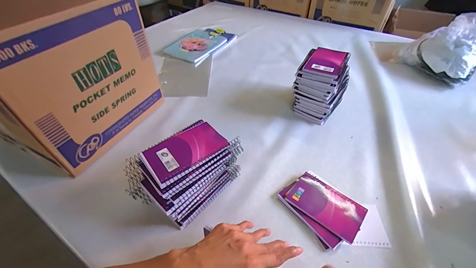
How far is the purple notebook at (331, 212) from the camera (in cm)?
42.2
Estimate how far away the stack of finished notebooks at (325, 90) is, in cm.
59.4
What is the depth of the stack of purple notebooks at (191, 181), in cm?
41.8
